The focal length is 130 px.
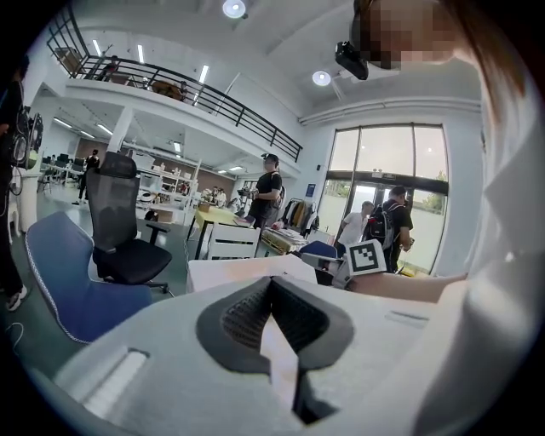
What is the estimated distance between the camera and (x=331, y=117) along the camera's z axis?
3722mm

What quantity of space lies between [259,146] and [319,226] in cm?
314.9

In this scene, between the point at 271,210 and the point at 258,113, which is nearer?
the point at 271,210

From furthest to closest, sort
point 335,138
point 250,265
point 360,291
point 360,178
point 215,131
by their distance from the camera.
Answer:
point 335,138
point 360,178
point 215,131
point 250,265
point 360,291

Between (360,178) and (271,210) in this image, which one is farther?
(360,178)

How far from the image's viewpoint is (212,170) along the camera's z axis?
6571mm

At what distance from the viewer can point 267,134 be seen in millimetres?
3860

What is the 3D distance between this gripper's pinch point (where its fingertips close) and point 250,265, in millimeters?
565

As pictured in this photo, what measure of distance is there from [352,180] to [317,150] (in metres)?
1.847

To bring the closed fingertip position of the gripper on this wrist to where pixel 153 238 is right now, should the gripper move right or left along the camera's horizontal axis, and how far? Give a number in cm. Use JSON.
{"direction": "left", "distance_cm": 106.9}

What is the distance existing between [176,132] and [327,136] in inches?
204.45

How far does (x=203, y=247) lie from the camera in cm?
230.4

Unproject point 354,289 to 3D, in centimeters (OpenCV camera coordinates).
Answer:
(17.4, 15.5, 21.9)

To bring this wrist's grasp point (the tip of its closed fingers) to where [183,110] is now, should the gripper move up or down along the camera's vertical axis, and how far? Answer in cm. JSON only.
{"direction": "up", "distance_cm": 242.9}

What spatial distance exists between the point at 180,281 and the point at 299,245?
253.2cm

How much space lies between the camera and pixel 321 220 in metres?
4.071

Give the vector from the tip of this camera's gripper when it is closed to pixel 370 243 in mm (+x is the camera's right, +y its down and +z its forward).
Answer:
(194, 6, 110)

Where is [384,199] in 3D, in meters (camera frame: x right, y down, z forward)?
(2.991, -0.404, 2.754)

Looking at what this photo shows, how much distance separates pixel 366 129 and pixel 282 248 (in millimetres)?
4713

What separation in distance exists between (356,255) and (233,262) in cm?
53.7

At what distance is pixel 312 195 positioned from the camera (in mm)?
4235

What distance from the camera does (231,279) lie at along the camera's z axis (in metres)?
0.461

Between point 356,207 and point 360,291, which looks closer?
point 360,291

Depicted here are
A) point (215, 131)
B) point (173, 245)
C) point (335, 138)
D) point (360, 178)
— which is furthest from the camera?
point (335, 138)

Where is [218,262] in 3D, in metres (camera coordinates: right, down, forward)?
(-0.245, 0.222, 0.551)

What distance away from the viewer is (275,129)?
3963 mm

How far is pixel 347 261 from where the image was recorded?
9.36 inches
